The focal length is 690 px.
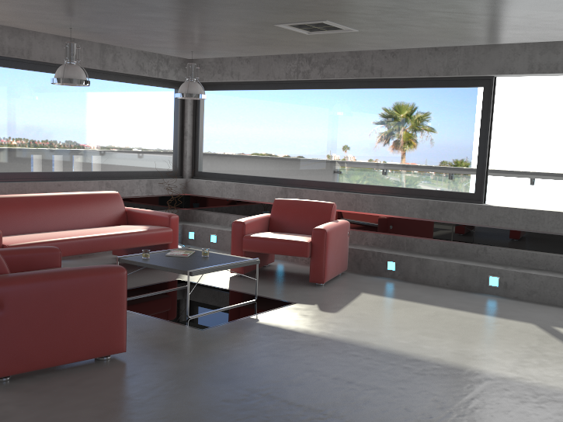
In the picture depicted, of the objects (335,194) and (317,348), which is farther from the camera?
(335,194)

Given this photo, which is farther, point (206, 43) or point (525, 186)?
point (525, 186)

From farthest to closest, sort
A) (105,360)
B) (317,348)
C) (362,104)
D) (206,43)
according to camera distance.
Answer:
(362,104), (206,43), (317,348), (105,360)

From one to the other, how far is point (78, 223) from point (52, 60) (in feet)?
7.10

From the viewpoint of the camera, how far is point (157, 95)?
10.4 m

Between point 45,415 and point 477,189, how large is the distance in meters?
5.99

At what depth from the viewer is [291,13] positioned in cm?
575

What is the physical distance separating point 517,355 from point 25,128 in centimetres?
637

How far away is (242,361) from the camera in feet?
16.3

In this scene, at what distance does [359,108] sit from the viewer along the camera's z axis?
30.3ft

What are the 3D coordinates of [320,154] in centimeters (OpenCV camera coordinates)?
(54, -78, 963)

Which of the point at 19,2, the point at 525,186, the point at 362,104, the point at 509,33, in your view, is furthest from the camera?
the point at 525,186

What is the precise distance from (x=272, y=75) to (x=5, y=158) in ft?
12.3

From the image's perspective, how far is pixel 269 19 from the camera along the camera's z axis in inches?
239

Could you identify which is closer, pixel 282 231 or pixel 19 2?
pixel 19 2

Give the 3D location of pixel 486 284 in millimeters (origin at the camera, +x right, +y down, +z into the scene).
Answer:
(2312, 829, 7778)

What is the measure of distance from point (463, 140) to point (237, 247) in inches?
120

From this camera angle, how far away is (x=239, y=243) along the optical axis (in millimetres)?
8015

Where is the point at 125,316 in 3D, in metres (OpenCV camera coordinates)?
(-1.11, 0.76, 4.86)

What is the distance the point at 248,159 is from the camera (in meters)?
10.4

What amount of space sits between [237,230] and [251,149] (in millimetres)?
2578

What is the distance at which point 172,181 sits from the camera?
10.6m

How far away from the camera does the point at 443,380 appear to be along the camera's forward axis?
4742mm
